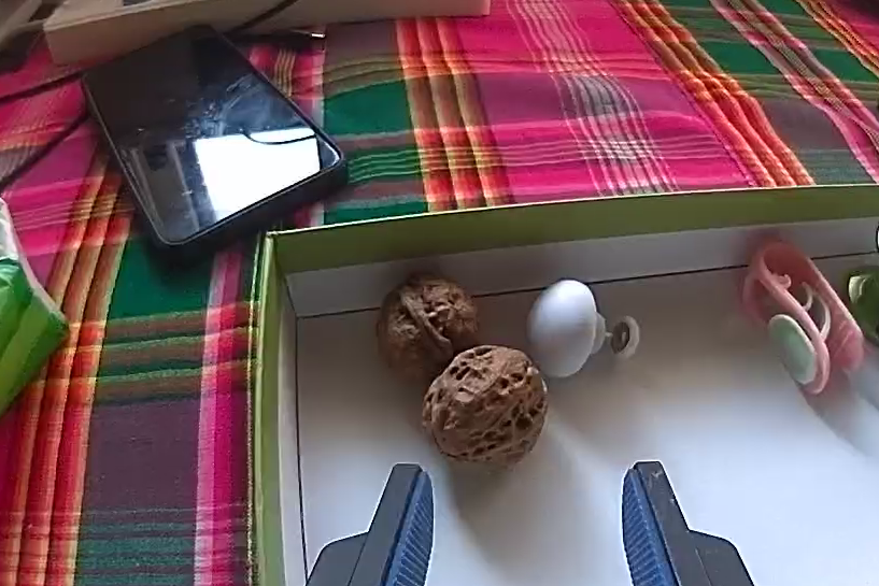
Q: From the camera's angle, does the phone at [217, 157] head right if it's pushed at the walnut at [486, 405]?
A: Yes.
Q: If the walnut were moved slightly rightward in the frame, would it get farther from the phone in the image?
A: Yes.
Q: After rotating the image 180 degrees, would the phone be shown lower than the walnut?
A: Yes.
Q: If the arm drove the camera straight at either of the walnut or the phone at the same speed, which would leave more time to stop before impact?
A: The phone.
